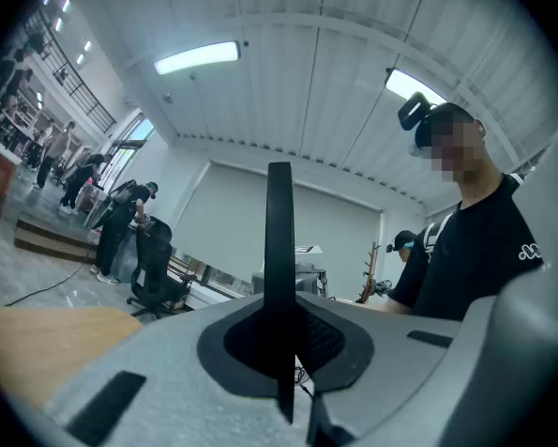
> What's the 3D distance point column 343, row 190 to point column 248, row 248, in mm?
Approximately 1923 mm.
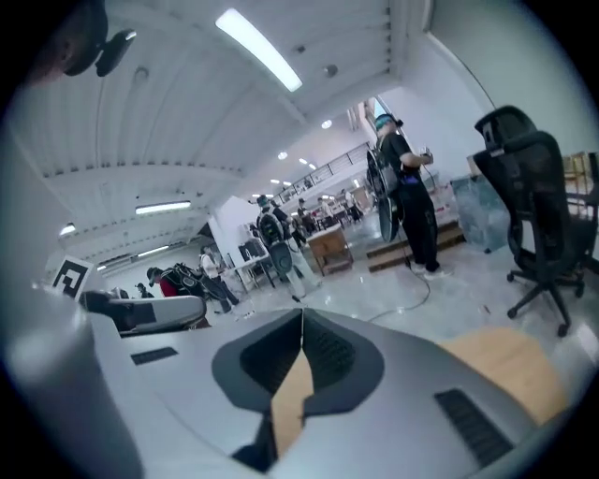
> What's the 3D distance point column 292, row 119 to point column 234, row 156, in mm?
Approximately 1303 mm.
